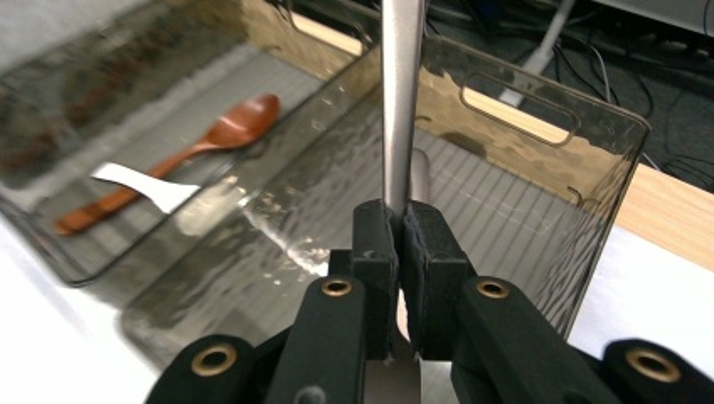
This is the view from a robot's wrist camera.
(1) The point at [172, 133] — depth (cm)?
Solution: 31.0 cm
(2) From the camera's point of view, which is nearer: the reddish-brown wooden spoon at [181, 155] or the point at [196, 318]?
Solution: The point at [196, 318]
(3) The point at [532, 66] or the point at [561, 133], which one's closer?
Solution: The point at [561, 133]
(4) Camera-to-point at [495, 138] range (cm)?
Solution: 28.8 cm
